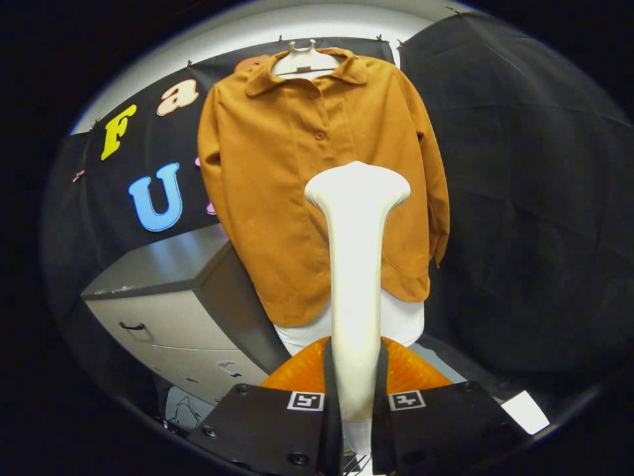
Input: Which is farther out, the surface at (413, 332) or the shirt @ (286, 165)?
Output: surface at (413, 332)
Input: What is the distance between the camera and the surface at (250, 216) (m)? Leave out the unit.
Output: 0.355
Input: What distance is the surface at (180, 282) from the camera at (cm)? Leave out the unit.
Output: 23.8
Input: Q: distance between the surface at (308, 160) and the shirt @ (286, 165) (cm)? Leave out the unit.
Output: 3.7
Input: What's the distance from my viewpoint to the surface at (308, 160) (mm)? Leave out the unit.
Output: 344
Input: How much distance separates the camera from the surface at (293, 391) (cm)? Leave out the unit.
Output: 6.5
